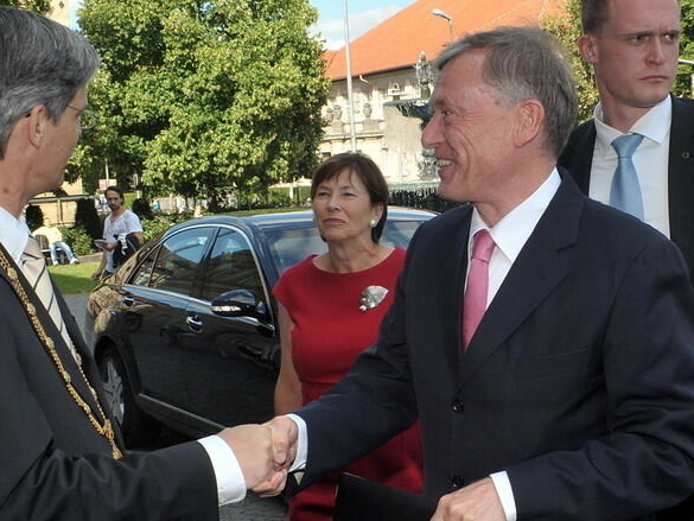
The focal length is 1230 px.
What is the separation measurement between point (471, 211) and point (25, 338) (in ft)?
3.31

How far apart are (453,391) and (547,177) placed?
0.49 metres

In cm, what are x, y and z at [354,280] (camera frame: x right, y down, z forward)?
(3, 8, 459)

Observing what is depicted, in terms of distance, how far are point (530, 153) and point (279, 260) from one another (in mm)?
4487

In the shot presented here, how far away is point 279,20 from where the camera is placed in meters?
44.2

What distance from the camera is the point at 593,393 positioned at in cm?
232

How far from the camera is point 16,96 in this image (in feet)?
7.59

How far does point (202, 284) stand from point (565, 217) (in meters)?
5.49

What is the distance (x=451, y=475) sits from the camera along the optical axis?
245 cm

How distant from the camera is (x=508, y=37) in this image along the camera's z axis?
255 cm

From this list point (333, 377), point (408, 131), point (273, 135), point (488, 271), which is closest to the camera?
point (488, 271)

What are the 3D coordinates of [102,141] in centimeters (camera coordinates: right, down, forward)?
(-812, -394, 4181)

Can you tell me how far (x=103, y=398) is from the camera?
263cm

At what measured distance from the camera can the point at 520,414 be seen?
7.65 ft

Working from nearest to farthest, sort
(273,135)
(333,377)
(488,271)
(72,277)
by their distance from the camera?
(488,271)
(333,377)
(72,277)
(273,135)

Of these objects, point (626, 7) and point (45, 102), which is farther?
point (626, 7)

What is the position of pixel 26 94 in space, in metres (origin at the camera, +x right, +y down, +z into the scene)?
(-0.59, -0.31, 2.32)

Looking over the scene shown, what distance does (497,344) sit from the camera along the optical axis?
2.35 metres

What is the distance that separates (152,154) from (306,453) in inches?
1590

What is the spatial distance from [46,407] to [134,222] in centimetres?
1614

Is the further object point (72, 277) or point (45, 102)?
point (72, 277)

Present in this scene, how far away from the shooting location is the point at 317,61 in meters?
44.5

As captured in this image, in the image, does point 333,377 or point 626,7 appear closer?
point 626,7
